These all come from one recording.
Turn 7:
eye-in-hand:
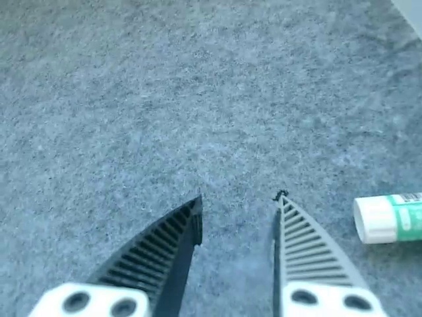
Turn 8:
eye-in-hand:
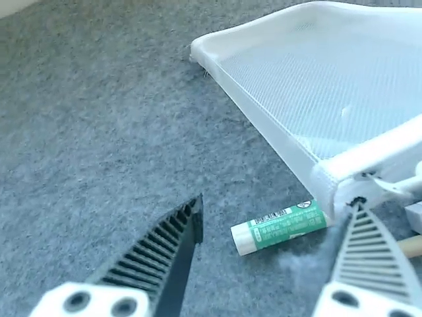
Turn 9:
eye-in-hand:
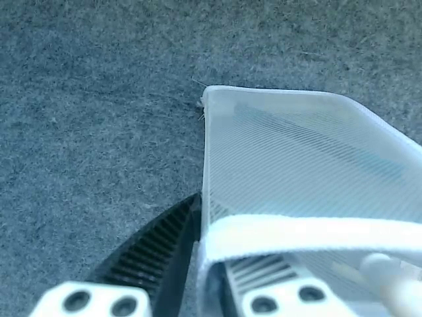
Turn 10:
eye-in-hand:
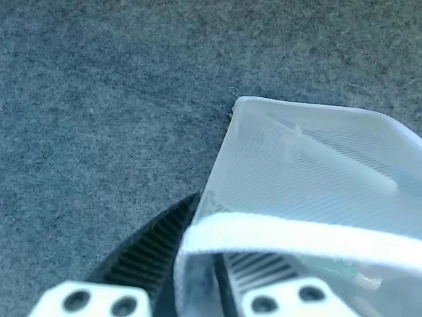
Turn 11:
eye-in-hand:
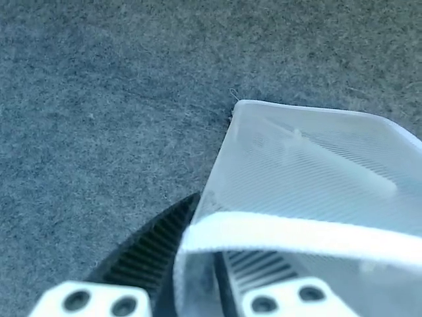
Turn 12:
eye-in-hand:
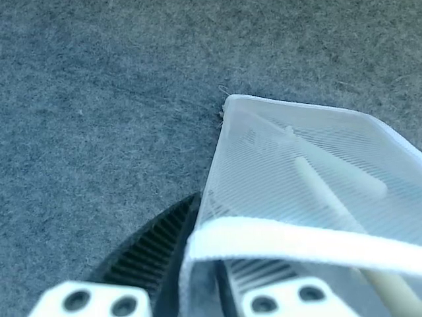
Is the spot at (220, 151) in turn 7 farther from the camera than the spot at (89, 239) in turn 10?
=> No.
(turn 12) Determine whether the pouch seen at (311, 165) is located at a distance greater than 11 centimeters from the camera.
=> Yes.
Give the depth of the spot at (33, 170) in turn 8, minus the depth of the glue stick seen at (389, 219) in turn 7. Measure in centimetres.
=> 15.7
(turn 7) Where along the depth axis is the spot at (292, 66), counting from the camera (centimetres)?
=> 17.5
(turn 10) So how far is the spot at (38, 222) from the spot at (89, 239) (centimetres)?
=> 5.0
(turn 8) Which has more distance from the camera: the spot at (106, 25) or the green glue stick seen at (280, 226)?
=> spot at (106, 25)
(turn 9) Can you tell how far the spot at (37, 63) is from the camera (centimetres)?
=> 28.6
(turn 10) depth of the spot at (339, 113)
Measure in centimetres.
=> 26.4
